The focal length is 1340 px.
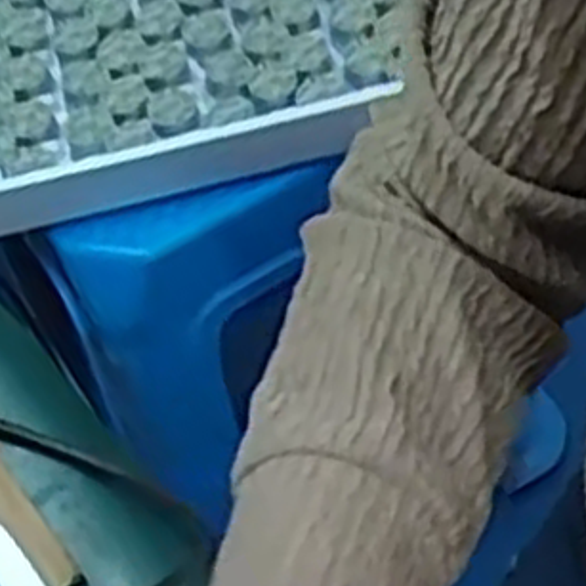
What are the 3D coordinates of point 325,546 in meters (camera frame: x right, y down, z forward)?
(0.008, 0.064, 0.334)

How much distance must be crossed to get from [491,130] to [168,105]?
55.5cm

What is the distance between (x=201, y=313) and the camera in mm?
919

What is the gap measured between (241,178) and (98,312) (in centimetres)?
13.3

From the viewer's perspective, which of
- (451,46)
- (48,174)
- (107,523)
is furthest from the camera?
(48,174)

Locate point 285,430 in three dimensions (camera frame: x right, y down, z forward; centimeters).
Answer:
(-0.2, 3.8, 36.6)

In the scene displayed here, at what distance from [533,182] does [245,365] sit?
60.8 cm

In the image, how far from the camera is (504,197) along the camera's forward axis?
0.36m

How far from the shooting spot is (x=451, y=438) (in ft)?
1.23

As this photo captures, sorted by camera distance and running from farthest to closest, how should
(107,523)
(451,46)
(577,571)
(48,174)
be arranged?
(48,174), (577,571), (107,523), (451,46)

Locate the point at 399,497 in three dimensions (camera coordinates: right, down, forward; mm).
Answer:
(28, 54, 351)

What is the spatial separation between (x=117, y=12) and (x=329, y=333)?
61.6cm

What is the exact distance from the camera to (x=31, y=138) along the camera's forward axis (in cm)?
88.6

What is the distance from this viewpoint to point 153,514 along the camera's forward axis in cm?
45.7

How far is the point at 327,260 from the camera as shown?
0.40 m

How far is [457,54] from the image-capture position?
361 mm

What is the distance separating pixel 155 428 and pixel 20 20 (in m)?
0.29

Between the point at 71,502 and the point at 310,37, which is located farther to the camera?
the point at 310,37

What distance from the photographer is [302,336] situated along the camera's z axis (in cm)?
38.8

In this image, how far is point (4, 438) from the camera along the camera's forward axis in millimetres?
480

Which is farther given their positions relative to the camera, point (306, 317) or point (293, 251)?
point (293, 251)

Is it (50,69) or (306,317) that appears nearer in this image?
(306,317)

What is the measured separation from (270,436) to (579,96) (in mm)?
122
